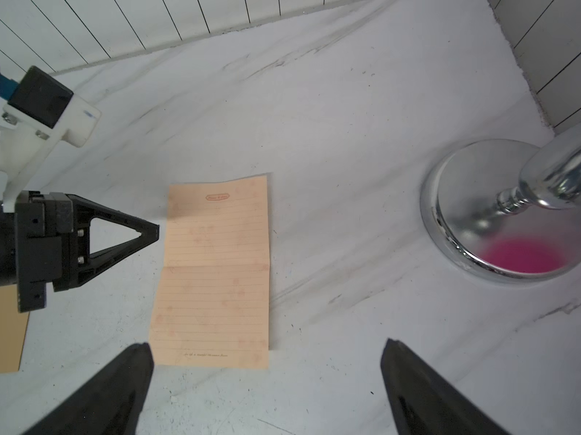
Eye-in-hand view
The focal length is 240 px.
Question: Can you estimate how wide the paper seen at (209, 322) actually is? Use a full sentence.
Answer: The physical width of the paper seen at (209, 322) comes out to 14.0 cm.

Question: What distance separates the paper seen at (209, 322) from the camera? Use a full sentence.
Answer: The paper seen at (209, 322) has a depth from the camera of 29.0 cm.

